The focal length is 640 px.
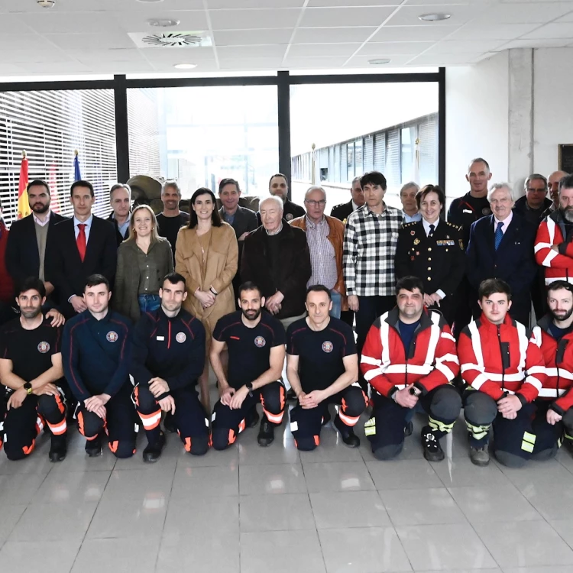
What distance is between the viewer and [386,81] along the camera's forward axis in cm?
779

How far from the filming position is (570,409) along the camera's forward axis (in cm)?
356

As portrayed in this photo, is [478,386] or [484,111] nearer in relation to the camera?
[478,386]

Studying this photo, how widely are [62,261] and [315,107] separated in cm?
446

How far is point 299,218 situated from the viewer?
4734 mm

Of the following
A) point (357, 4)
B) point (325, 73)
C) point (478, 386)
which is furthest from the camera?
point (325, 73)

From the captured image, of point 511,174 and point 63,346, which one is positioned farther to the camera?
point 511,174

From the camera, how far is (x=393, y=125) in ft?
27.2

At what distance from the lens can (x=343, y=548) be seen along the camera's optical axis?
8.80 feet

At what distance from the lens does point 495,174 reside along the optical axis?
22.4 feet

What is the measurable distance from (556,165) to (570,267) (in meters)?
2.80

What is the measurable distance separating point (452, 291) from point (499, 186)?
0.80 metres

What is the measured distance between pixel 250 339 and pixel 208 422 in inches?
22.5

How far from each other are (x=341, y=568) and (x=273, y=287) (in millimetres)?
2195

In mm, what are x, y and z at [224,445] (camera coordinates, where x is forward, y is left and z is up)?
(3795, 364, -942)

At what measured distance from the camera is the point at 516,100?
645cm

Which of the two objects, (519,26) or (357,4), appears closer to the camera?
(357,4)

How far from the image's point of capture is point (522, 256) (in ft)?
14.4

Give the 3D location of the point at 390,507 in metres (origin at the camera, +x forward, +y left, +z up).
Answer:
(3.05, -0.49, -1.05)

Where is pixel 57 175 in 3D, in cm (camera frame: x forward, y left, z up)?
(789, 281, 137)

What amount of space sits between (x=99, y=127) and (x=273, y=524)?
6144mm

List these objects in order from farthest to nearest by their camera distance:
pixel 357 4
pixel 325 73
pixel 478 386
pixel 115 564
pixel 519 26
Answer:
pixel 325 73
pixel 519 26
pixel 357 4
pixel 478 386
pixel 115 564

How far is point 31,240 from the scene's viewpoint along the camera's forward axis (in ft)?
14.7
